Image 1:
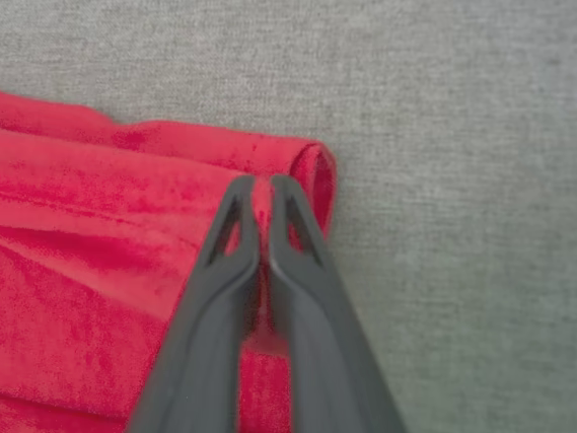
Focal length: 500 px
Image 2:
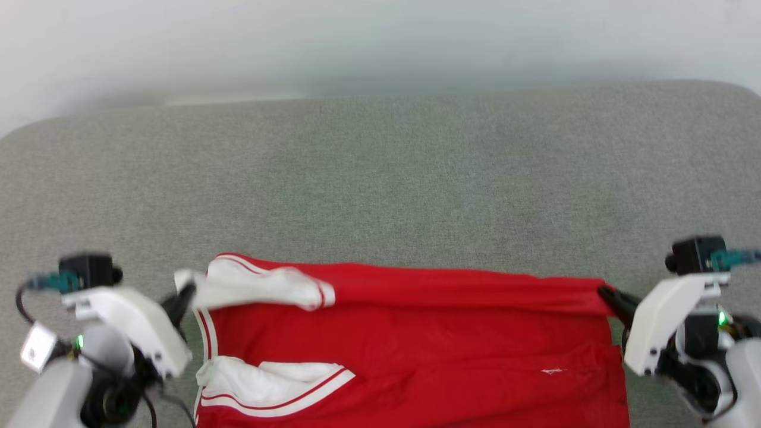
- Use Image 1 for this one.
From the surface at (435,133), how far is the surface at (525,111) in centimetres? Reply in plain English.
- ~2.4 cm
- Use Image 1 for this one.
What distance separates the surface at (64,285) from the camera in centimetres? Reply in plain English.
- I'd estimate 15.0 cm.
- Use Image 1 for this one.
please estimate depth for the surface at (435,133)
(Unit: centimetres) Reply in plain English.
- Close to 13.5 cm.
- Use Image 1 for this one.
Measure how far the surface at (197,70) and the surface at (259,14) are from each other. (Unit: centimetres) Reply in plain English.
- approx 2.6 cm
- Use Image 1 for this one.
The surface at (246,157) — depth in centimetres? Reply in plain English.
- 13.8 cm or so.
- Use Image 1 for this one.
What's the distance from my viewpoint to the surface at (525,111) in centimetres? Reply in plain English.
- Estimated at 13.2 cm.
